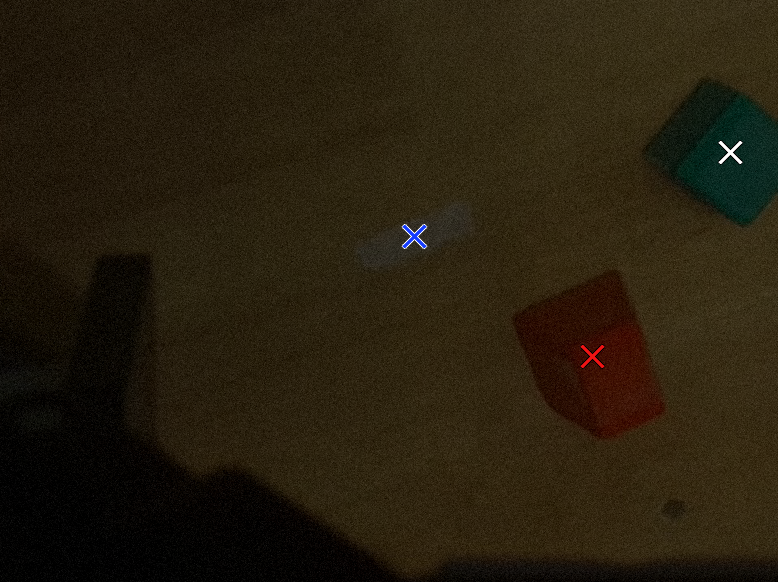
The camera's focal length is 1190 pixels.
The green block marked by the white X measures 4.3 centimeters across.
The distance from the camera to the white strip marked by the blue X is 38.8 centimeters.
